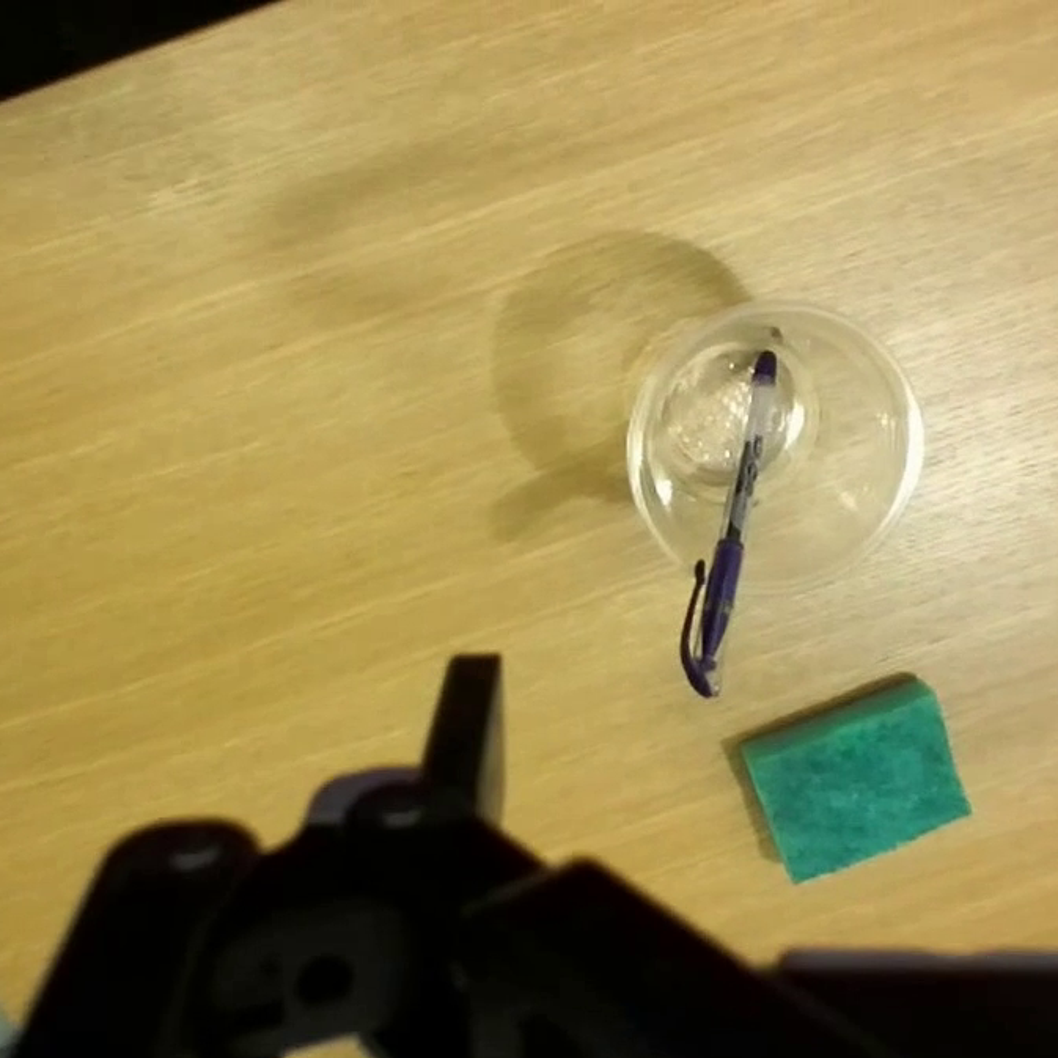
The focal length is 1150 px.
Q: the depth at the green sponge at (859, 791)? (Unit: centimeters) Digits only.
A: 47.3
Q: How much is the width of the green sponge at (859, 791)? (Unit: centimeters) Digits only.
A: 8.3
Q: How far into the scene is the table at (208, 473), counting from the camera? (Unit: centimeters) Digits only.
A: 41.9
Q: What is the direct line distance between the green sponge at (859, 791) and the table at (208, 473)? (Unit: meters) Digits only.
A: 0.284
